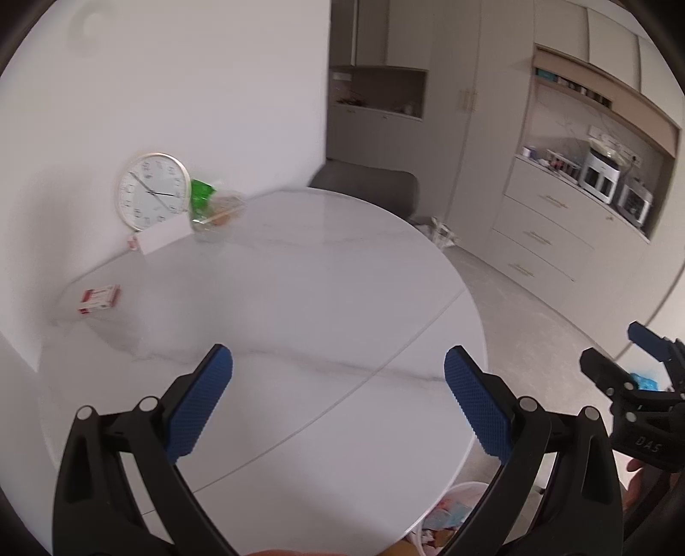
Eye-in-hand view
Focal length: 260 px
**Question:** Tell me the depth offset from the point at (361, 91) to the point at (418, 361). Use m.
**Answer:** I'd say -1.787m.

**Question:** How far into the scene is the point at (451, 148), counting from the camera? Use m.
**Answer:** That's 1.697m.

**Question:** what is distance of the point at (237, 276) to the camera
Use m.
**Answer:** Looks like 0.644m.

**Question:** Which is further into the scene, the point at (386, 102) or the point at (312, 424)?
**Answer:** the point at (386, 102)

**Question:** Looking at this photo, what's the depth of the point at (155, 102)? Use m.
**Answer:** The depth is 0.511m.

